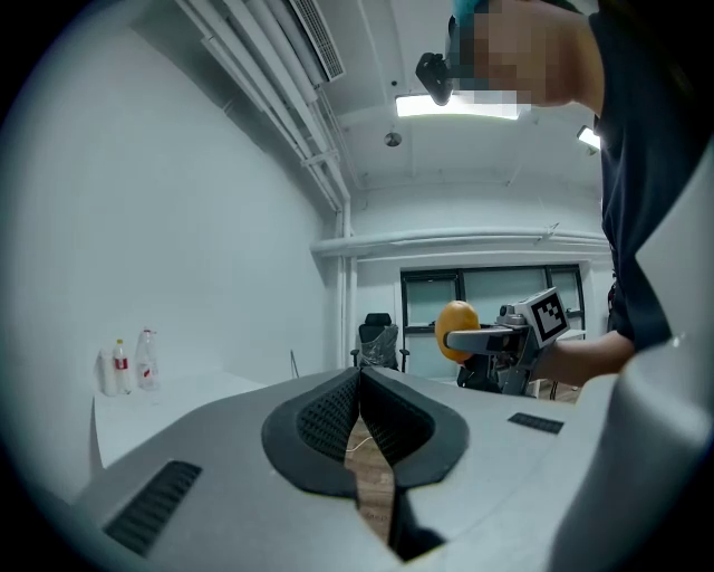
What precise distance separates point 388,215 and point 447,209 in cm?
96.0

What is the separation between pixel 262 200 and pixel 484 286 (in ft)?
10.996

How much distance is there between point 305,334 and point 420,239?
1.901 metres

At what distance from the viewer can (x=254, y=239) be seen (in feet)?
4.425

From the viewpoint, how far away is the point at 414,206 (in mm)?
2469

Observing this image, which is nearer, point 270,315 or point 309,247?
point 270,315

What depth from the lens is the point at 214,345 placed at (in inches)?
35.45

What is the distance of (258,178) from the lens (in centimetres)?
133.2

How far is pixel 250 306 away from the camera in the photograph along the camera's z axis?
1.271 metres

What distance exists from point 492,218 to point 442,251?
1.042 metres

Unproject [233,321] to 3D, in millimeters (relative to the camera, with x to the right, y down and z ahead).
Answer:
(-958, 278, 1090)

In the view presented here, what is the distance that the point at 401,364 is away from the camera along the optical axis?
2.189 meters

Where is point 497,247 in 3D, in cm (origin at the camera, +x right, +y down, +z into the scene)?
(229.3, -62.3, 230.3)

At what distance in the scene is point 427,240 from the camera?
6.580ft

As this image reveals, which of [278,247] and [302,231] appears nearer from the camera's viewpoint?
[278,247]

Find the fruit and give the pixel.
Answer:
(455,324)

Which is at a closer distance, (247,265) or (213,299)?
(213,299)

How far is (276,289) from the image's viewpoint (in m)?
1.600
